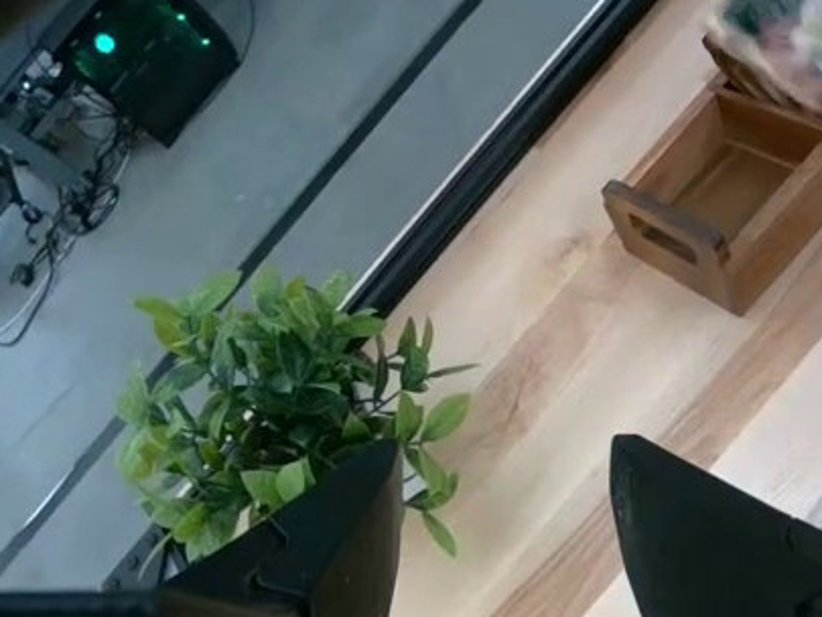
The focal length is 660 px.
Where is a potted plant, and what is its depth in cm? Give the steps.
Location: (281, 380)
Edge pixels: (120, 417), (463, 417)
Span in the image = 463 - 120 = 343 px
Physical span ≈ 15.5 cm
Depth = focal length × physical span / span in the image = 660 × 15.5 / 343 = 29.8 cm
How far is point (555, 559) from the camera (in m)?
0.329
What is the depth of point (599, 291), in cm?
37.9
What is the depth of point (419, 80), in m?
1.998
